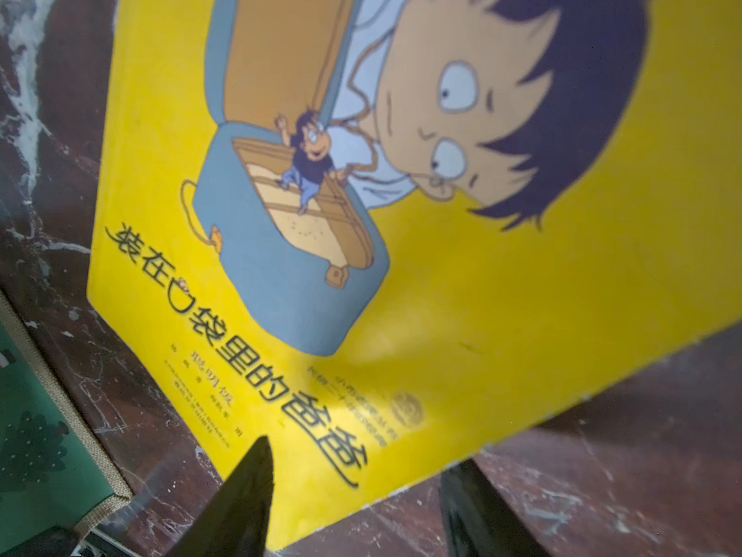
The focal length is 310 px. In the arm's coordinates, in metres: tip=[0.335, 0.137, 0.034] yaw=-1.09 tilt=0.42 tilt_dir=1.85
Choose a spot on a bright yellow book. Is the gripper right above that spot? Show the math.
Bright yellow book: at (519, 313)
Where the gripper would land: (359, 444)
Error right in the image ~ 0.035 m
Error up in the image ~ 0.050 m
Image right, in the arm's axes = (cos(yaw), sin(yaw)) = (cos(-1.09), sin(-1.09)) = (0.462, -0.887)
Image up, in the arm's axes = (-sin(yaw), cos(yaw)) = (0.887, 0.462)
Move = error right * image right + error up * image up = 0.035 * (0.462, -0.887) + 0.050 * (0.887, 0.462) = (0.061, -0.008) m
New position = tip + move = (0.335, 0.137) + (0.061, -0.008) = (0.396, 0.129) m
Length of the move = sqrt(0.061**2 + (-0.008)**2) = 0.062 m
Lined up (within 0.02 m)? 0.062 >= 0.02, so no
